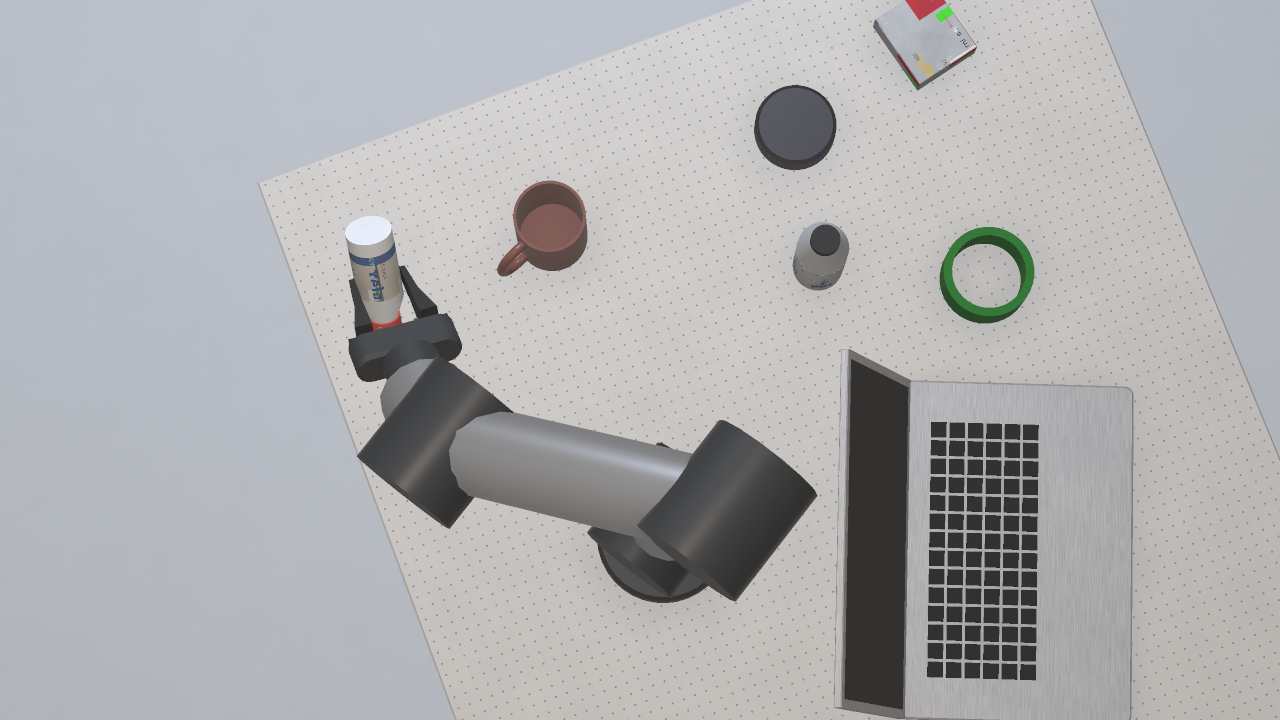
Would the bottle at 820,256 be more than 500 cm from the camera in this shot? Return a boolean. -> false
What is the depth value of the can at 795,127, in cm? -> 345 cm
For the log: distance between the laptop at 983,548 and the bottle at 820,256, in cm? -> 35 cm
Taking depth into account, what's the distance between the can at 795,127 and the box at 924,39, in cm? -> 17 cm
